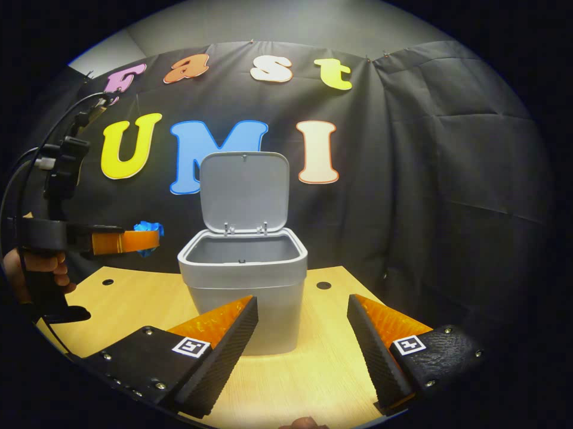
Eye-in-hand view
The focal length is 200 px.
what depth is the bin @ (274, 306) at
Looks like 0.271 m.
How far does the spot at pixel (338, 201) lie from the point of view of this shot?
The spot at pixel (338, 201) sits about 0.775 m away.
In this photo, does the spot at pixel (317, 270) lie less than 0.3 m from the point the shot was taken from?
no
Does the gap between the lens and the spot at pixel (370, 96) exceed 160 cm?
no
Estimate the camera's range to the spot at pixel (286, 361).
It's roughly 0.288 m from the lens.
